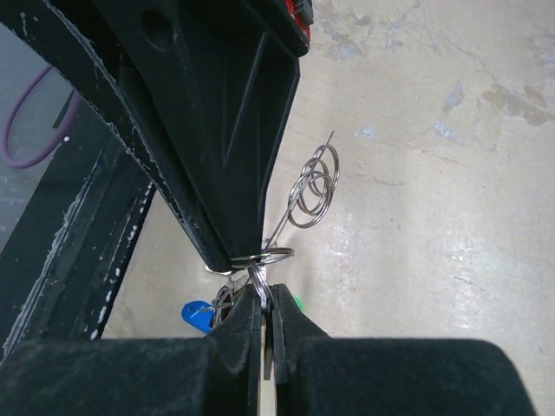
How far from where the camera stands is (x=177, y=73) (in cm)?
9.8

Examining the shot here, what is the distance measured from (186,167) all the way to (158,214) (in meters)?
0.23

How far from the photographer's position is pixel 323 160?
341mm

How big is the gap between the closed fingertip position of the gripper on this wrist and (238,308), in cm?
4.0

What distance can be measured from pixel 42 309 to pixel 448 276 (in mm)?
319

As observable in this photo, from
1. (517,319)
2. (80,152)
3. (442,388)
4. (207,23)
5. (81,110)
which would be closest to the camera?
(442,388)

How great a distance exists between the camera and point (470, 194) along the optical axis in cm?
31.3

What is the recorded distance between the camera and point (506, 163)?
32.4cm

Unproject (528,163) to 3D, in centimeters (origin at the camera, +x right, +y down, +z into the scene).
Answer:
(21.4, -3.8, 32.2)

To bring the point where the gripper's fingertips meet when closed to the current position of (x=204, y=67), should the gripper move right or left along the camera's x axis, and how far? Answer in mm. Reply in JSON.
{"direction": "left", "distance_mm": 18}

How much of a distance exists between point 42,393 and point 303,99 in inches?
14.55

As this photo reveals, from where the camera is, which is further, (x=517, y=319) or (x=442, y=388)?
(x=517, y=319)

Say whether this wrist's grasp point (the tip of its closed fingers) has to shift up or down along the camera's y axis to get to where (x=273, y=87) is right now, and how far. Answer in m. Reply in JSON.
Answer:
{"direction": "up", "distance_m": 0.073}

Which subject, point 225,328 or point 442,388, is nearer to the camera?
point 442,388

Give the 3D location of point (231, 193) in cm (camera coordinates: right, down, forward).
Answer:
(-1.5, -0.5, 12.1)

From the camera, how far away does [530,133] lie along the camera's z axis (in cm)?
33.5

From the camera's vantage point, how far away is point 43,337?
11.23 inches

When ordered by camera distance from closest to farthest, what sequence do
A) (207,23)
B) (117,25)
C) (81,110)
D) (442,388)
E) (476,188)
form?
(442,388), (117,25), (207,23), (476,188), (81,110)

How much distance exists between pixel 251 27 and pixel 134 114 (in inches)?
1.82

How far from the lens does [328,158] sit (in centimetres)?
34.2

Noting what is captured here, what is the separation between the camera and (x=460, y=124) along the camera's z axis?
0.35 metres

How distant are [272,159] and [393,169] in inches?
8.55

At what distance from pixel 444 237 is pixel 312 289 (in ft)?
0.37

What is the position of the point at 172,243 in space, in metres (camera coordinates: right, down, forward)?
(-0.089, 0.030, 0.317)

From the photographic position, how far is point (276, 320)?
0.10m

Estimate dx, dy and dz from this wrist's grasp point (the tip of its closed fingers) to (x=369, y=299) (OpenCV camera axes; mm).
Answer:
(73, 40, 134)

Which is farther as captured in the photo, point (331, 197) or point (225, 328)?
point (331, 197)
